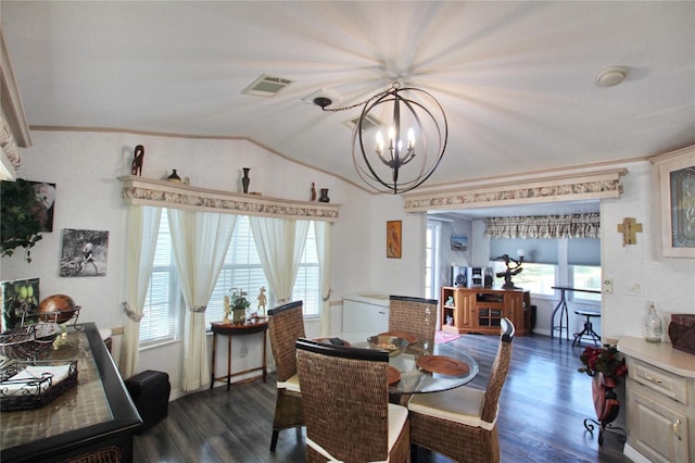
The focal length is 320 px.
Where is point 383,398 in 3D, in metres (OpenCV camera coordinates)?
(0.17, 0.79, 1.53)

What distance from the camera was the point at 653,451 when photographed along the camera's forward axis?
229 centimetres

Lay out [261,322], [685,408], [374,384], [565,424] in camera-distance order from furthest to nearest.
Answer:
[261,322], [565,424], [685,408], [374,384]

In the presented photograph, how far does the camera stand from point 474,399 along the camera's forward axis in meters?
2.28

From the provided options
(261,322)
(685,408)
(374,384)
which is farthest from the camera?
(261,322)

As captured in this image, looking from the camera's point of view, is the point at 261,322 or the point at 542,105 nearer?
the point at 542,105

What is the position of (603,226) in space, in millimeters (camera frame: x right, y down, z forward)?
(2428, -46, 3076)

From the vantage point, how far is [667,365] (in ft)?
7.08

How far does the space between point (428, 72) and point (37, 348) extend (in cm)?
268

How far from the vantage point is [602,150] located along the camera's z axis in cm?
288

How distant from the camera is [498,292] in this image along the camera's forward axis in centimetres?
620

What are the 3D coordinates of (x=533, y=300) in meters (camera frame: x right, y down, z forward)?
(3.75, 1.39, 6.52)

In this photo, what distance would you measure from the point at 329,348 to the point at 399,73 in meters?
1.81

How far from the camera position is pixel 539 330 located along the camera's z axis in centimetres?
637

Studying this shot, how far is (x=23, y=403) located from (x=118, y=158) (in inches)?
97.5

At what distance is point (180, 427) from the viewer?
2.79 m

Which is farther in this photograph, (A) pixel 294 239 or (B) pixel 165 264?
(A) pixel 294 239

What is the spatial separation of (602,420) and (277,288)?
11.2ft

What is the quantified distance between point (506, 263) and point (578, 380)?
2.81 meters

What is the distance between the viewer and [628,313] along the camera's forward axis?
287 centimetres

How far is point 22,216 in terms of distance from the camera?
6.43 ft

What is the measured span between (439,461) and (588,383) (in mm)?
2656

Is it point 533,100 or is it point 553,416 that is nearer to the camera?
point 533,100
